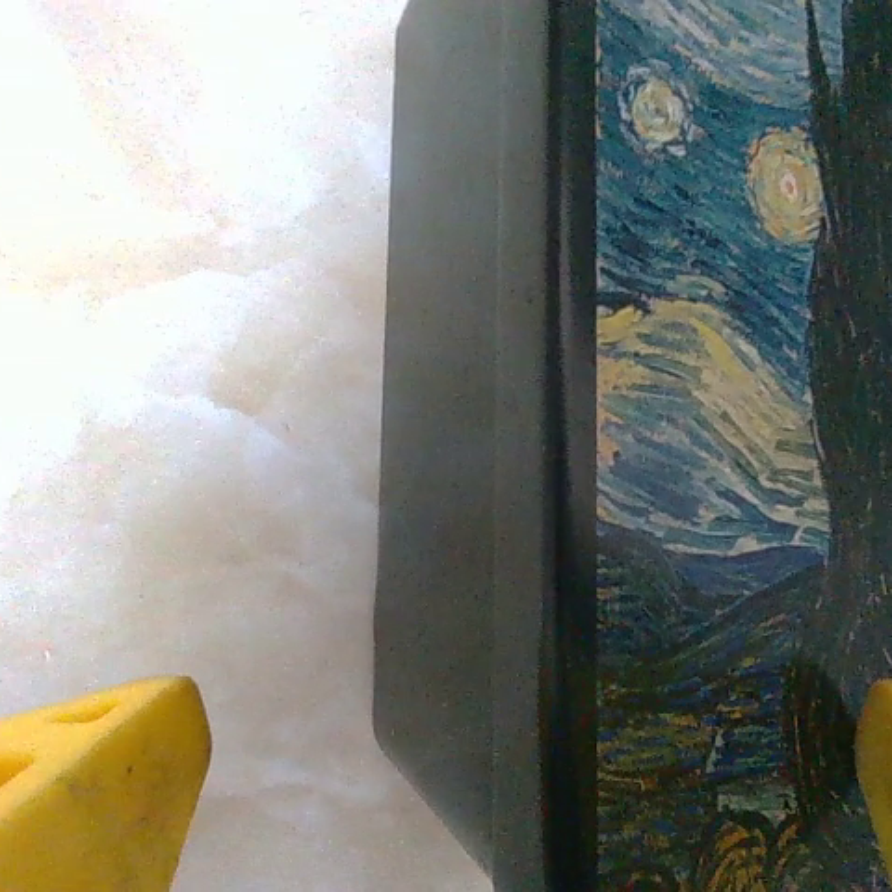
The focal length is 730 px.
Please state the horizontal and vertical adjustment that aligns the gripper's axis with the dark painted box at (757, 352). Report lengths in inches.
1.1 in right, 1.7 in up
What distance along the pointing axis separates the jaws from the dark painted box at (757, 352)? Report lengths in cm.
~1.8 cm
